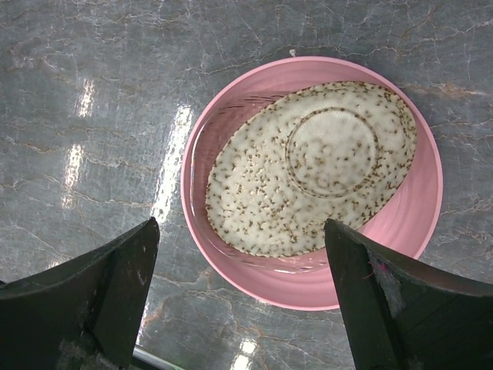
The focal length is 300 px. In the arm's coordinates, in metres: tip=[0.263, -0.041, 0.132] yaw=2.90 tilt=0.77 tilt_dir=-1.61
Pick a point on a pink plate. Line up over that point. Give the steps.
Pink plate: pixel (403, 227)
Where the gripper would land: (265, 196)
Gap right in the picture ≈ 0.109 m
Gap up in the picture ≈ -0.024 m
Picture right, in the arm's axes = (cos(yaw), sin(yaw)) = (cos(2.90), sin(2.90)) = (-0.971, 0.239)
Picture up, in the arm's axes = (-sin(yaw), cos(yaw)) = (-0.239, -0.971)
Move = gap right * picture right + gap up * picture up = 0.109 * (-0.971, 0.239) + (-0.024) * (-0.239, -0.971) = (-0.100, 0.049) m
Target = tip + move = (0.263, -0.041) + (-0.100, 0.049) = (0.163, 0.008) m
Length of the move = sqrt((-0.100)^2 + 0.049^2) = 0.111 m
Already lined up (within 0.02 m)? 0.111 >= 0.02, so no
